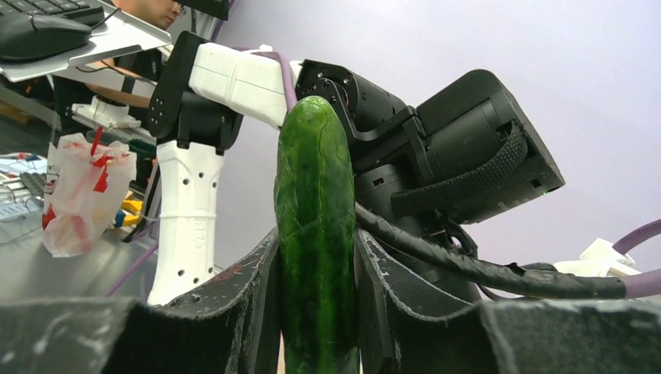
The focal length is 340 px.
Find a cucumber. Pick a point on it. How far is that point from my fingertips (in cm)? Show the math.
Where the fingertips would meet: pixel (321, 235), depth ≈ 14.9 cm
Cucumber: pixel (316, 234), depth ≈ 10.6 cm
Forward = object depth − fingertip depth = 10.6 − 14.9 = -4.3 cm
Right of the fingertips ≈ -0.1 cm
Down from the fingertips ≈ -0.6 cm
Total distance = √(forward² + right² + down²) = √((-4.3)² + (-0.1)² + (-0.6)²) = 4.3 cm
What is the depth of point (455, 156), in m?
0.166
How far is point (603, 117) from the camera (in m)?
0.506
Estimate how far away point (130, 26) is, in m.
0.429
